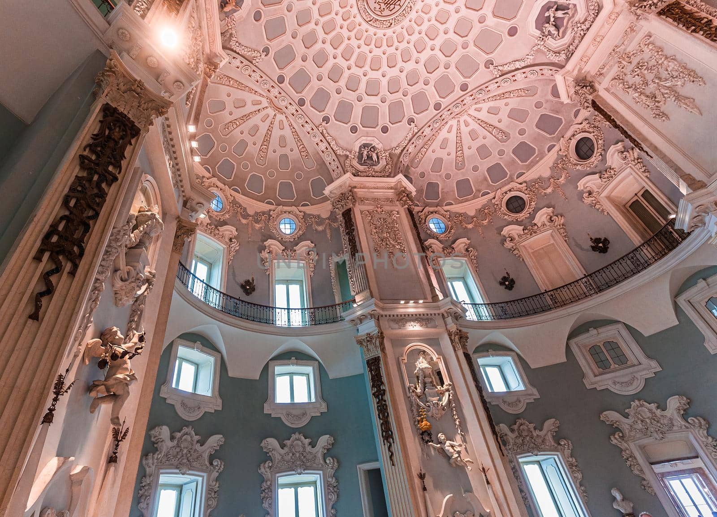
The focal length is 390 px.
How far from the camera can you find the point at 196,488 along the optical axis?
909 cm

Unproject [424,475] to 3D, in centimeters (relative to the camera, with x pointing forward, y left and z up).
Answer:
(831, -142, -467)

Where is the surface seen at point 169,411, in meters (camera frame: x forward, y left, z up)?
(9.43, 4.62, -3.75)

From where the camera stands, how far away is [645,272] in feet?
38.3

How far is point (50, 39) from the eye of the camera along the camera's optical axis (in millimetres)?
4863

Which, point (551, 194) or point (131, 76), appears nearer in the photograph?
point (131, 76)

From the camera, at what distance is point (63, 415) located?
3635 mm

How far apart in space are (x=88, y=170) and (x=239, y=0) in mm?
10105

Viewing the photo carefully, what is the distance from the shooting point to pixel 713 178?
8.27 meters

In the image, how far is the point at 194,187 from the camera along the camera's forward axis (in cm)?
785

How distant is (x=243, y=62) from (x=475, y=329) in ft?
39.2

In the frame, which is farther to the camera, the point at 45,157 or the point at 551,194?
the point at 551,194

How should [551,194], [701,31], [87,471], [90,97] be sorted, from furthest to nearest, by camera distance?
[551,194] → [701,31] → [90,97] → [87,471]

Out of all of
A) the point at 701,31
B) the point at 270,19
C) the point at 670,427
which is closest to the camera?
the point at 701,31

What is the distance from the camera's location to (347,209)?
13.7 meters

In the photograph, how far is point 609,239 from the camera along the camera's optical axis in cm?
1359

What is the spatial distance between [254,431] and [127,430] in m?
6.16

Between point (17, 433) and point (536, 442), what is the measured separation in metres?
12.6

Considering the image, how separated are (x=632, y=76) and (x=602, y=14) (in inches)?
81.3

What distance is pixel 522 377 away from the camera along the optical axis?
42.6 ft

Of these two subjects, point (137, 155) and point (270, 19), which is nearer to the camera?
point (137, 155)

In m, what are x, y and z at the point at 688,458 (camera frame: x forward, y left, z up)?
(10.02, -8.56, -5.20)

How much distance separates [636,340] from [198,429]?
13.0m
